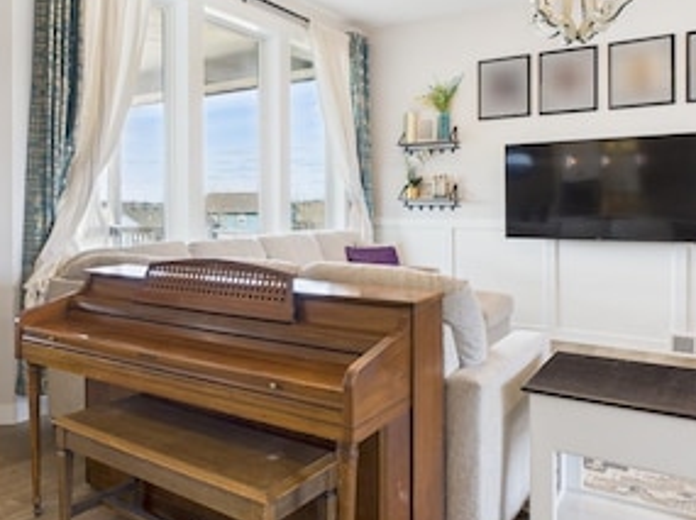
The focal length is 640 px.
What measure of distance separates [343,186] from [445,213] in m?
1.03

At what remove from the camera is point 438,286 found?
2247mm

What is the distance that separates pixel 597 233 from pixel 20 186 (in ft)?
14.8

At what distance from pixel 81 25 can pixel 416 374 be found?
2653 mm

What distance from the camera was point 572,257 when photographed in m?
6.00

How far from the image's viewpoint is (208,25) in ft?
15.5

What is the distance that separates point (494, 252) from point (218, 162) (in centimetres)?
278

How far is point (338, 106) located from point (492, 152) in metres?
1.50

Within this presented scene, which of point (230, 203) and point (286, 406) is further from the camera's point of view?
point (230, 203)

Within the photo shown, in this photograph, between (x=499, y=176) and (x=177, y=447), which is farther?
(x=499, y=176)

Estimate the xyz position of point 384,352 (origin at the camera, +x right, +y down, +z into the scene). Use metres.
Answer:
(0.08, 0.24, 1.87)

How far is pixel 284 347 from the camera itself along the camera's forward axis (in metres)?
2.08

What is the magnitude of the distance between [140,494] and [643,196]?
4.53 m

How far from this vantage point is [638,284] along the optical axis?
579 cm

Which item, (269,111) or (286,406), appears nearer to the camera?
(286,406)

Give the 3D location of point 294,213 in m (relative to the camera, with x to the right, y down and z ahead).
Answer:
(-0.54, -0.46, 5.92)

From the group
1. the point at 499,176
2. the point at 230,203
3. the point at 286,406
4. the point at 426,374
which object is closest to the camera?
the point at 286,406

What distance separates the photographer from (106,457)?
201 cm

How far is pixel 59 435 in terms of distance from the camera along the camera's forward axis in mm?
2096

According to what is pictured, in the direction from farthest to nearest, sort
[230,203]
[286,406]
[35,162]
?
[230,203], [35,162], [286,406]

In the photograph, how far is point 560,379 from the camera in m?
2.44

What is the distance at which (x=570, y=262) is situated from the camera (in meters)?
6.02

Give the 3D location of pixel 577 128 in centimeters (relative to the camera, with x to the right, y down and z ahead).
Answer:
(192, -120, 589)
